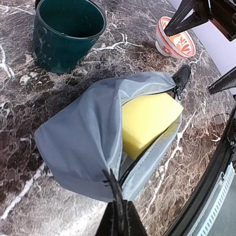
1. How far is the green cup at 62,44 located from the grey pouch at 81,142?
About 4.5 inches
2. Length of the straight line joining pixel 29,80 and the yellow block at 148,120?
About 6.5 inches
3. Which lies at a shorter distance from the camera: the grey pouch at 81,142 or pixel 233,227?
The grey pouch at 81,142
4. How far are pixel 53,76 and pixel 233,227 from each other?
About 23.5 inches
5. Measure the straight-line distance from pixel 197,50 to pixel 27,90.
About 20.8 inches
